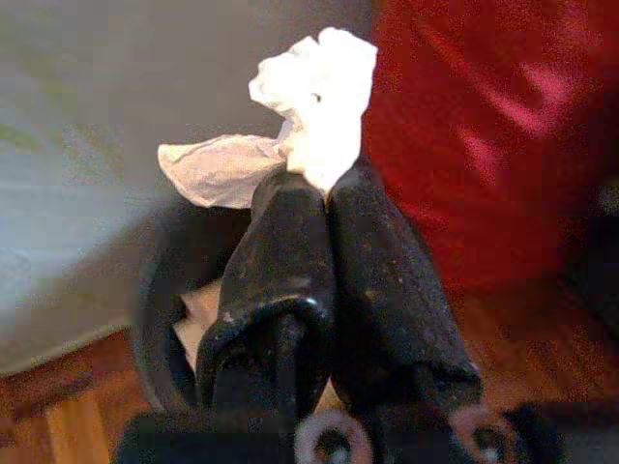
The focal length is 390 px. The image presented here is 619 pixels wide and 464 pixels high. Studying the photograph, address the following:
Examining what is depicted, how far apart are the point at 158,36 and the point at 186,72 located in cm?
3.5

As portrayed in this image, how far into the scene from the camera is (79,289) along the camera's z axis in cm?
46.0

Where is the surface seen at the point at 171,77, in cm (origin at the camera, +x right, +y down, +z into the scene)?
(-9.8, -11.0, 28.0)

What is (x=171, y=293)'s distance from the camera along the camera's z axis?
1.350 feet

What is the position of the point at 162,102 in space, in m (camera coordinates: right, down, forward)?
(-0.111, -0.097, 0.295)

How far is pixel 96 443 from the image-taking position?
57.6 cm

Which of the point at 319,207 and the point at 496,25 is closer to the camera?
the point at 319,207

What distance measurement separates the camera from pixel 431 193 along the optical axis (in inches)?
13.89

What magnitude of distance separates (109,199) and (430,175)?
0.287 meters

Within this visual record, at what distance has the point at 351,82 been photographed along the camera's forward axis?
0.081 m

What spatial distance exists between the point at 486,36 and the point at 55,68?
25.0 centimetres

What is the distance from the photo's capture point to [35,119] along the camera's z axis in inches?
10.19

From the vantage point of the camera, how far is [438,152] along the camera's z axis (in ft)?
0.981

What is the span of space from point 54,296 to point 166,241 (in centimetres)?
18.0

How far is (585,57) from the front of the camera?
221mm

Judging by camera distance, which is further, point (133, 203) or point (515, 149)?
point (133, 203)

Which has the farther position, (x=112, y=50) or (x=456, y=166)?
(x=456, y=166)

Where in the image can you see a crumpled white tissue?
[309,101]
